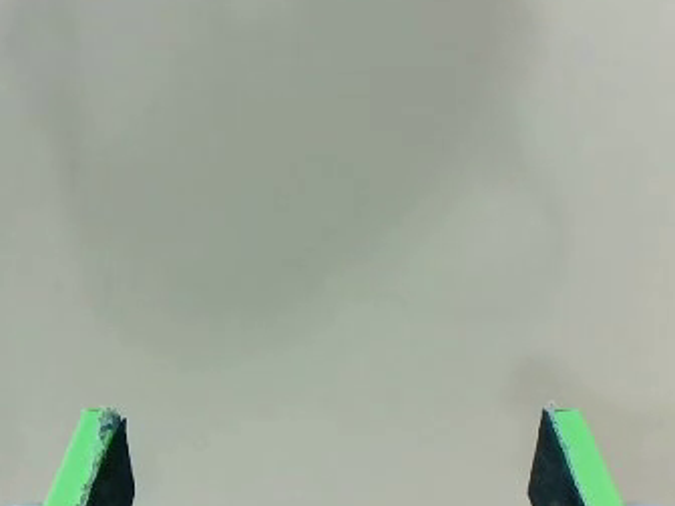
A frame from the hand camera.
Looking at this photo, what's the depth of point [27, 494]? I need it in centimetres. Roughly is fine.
Approx. 34 cm

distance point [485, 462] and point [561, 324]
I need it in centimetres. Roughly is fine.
Approx. 7 cm

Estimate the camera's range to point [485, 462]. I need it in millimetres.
Approx. 302 mm

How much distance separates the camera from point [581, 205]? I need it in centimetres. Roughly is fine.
Approx. 32 cm

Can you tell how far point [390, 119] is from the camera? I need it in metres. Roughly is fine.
Approx. 0.34 m

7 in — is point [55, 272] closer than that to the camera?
No

